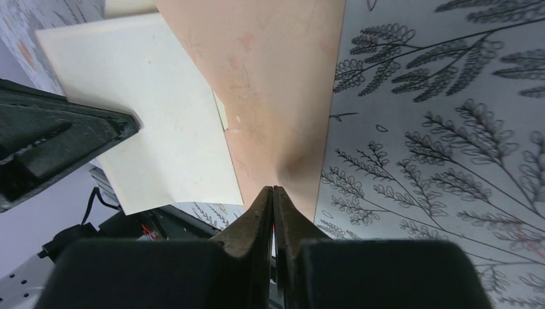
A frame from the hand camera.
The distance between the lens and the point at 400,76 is 0.087 m.
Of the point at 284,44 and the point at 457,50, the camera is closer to the point at 457,50.
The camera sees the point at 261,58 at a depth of 0.120 m.
